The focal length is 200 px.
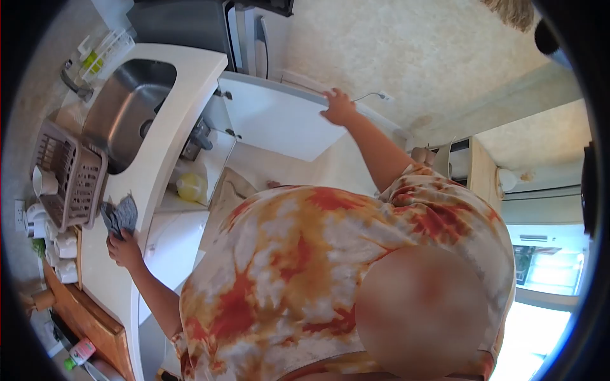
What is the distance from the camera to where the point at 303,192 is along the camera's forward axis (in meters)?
0.22

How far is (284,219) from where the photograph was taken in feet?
0.62

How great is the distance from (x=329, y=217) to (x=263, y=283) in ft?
0.29

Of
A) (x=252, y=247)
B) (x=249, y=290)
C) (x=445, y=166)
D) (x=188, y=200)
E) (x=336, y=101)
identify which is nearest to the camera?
(x=249, y=290)

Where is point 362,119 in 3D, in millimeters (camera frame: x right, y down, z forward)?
(145, -164, 411)

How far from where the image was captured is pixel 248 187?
1.28m

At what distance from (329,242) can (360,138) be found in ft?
1.05

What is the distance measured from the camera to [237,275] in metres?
0.18

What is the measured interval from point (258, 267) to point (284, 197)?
83mm

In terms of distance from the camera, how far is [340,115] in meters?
0.44

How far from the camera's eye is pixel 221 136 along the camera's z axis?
115.9 cm

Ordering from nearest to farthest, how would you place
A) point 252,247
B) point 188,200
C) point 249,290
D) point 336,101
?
point 249,290 < point 252,247 < point 336,101 < point 188,200

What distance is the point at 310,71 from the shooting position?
4.098 feet

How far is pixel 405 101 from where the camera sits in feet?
3.77

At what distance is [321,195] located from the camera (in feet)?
0.69

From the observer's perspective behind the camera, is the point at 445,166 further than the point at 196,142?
No

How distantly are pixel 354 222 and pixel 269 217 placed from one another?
8.5 cm

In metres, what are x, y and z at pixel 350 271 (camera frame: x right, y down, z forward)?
(0.038, 0.060, 0.133)

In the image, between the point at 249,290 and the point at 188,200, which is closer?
the point at 249,290

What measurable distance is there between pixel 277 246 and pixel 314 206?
0.174ft

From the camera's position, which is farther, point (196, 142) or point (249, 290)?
point (196, 142)

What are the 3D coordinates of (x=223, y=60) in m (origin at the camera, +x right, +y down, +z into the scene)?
(-0.221, -0.382, 0.446)

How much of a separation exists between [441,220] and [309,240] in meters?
0.12
